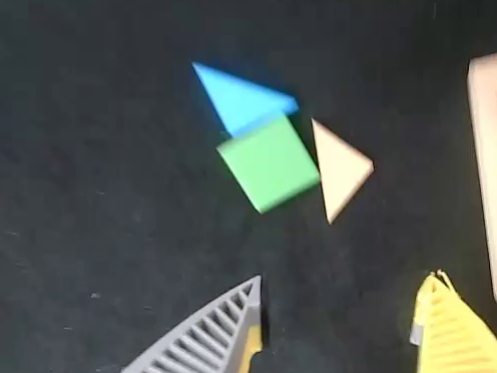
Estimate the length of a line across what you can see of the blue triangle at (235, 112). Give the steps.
Real size: about 2.4 cm
Endpoints: (228, 132), (247, 80)
Size in the image = sqrt((247 - 228)^2 + (132 - 80)^2) = 55 px
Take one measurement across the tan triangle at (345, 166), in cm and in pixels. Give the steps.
Real size: about 2.5 cm
Endpoints: (319, 171), (372, 163)
Size in the image = sqrt((372 - 319)^2 + (171 - 163)^2) = 54 px
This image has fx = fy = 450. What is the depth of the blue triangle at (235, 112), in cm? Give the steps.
Distance from the camera = focal length * real size / size in the image = 450 * 2.4 / 55 = 19.6 cm
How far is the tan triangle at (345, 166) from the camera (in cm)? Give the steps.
Distance from the camera = focal length * real size / size in the image = 450 * 2.5 / 54 = 20.8 cm
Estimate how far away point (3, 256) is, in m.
0.23
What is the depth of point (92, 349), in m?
0.25
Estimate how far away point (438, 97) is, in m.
0.20
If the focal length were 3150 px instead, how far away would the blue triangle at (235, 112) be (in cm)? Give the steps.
Distance from the camera = focal length * real size / size in the image = 3150 * 2.4 / 55 = 137.5 cm
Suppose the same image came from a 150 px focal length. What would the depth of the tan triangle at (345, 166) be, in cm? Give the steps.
Distance from the camera = focal length * real size / size in the image = 150 * 2.5 / 54 = 6.9 cm
